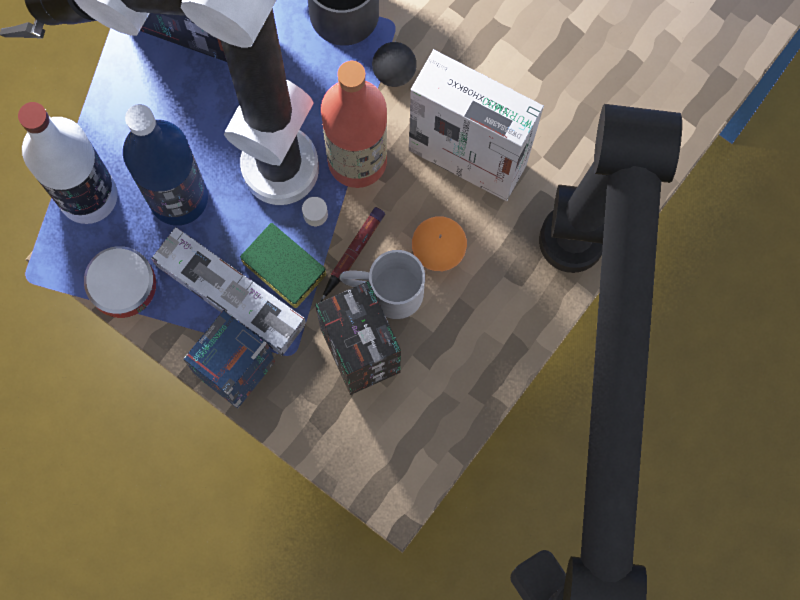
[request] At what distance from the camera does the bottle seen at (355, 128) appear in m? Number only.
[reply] 1.70
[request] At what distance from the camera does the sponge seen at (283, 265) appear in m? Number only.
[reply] 1.85
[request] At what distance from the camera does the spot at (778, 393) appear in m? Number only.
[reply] 2.77
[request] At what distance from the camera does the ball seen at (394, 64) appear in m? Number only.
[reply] 1.88
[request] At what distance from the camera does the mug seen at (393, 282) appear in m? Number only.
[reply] 1.87
